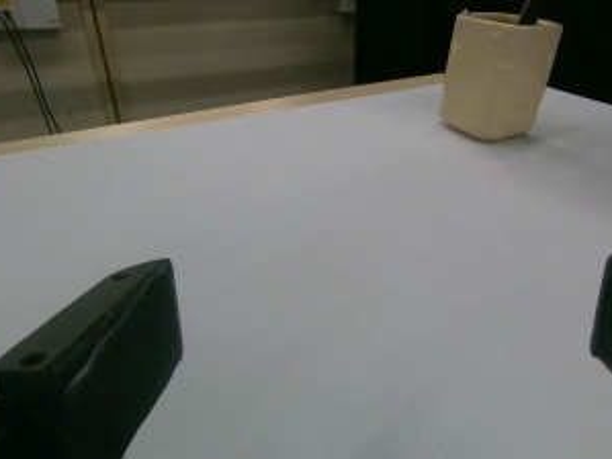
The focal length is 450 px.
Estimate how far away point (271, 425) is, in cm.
17.6
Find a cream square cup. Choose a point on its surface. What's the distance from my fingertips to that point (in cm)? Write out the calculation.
Where the fingertips would meet: pixel (380, 275), depth ~ 11.4 cm
Cream square cup: pixel (502, 52), depth ~ 39.8 cm
Ahead = object depth - fingertip depth = 39.8 - 11.4 = 28.4 cm
Right of the fingertips ~ 13.4 cm
Down from the fingertips ~ -18.2 cm
Distance = sqrt(ahead**2 + right**2 + down**2) = sqrt(28.4**2 + 13.4**2 + (-18.2)**2) = 36.3 cm
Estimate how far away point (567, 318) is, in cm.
24.0
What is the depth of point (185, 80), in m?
1.47
